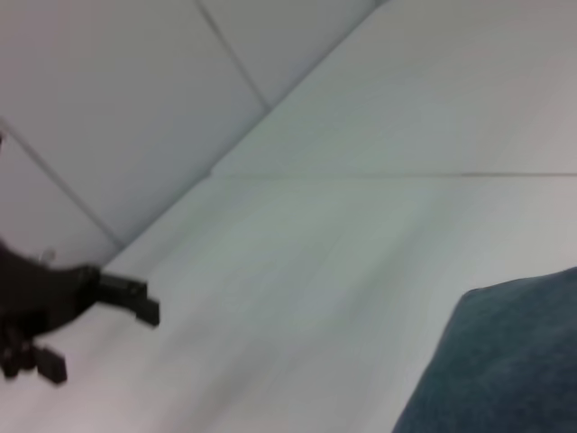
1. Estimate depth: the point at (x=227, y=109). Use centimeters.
Around 101 cm.
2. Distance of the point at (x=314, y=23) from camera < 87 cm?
No.
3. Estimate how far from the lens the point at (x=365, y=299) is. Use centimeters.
Around 48 cm.
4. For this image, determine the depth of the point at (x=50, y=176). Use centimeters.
Around 85 cm.
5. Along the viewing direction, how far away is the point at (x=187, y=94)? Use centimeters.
Around 97 cm.
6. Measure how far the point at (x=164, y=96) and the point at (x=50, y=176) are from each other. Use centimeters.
Around 23 cm.
